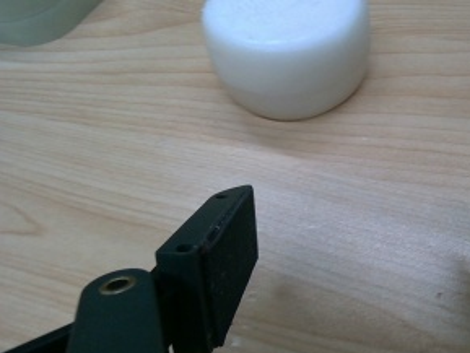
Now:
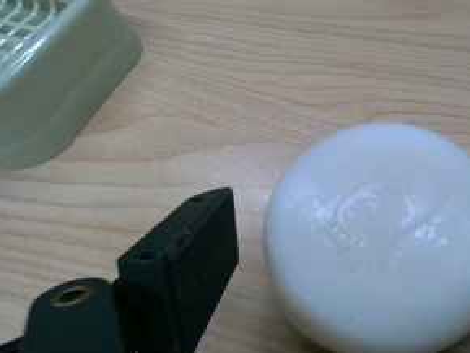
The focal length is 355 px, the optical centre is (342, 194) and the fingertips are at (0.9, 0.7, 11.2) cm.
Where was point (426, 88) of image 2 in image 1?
out of view
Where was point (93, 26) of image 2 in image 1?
out of view
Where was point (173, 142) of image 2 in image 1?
[150, 23]
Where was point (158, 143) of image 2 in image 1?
[139, 25]
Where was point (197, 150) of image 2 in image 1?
[168, 26]
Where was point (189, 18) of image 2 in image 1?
out of view
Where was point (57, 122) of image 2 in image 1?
[62, 8]
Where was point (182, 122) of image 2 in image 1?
[158, 12]
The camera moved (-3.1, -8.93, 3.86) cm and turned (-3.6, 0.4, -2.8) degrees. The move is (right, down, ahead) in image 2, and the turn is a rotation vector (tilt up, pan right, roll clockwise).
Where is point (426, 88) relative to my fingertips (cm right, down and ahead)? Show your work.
Same point in image 1: out of view, so can't triangulate
Depth by eye ~ 15.6 cm
Right of the camera = (x - centre x) * depth / focal length = (426 - 342) * 15.6 / 355 = 3.7 cm
Down from the camera = (y - centre y) * depth / focal length = (88 - 194) * 15.6 / 355 = -4.7 cm
Offset = (right, down, depth) - fingertips = (3.7, -4.7, 15.6) - (0.9, 0.7, 11.2) = (2.8, -5.4, 4.4) cm
If I closed now, would that point be between the fingertips? no
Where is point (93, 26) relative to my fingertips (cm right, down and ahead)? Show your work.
Same point in image 1: out of view, so can't triangulate
Depth by eye ~ 14.5 cm
Right of the camera ~ -10.3 cm
Down from the camera ~ -7.0 cm
Offset = (right, down, depth) - fingertips = (-10.3, -7.0, 14.5) - (0.9, 0.7, 11.2) = (-11.2, -7.7, 3.3) cm
If I closed now, would that point be between the fingertips? no
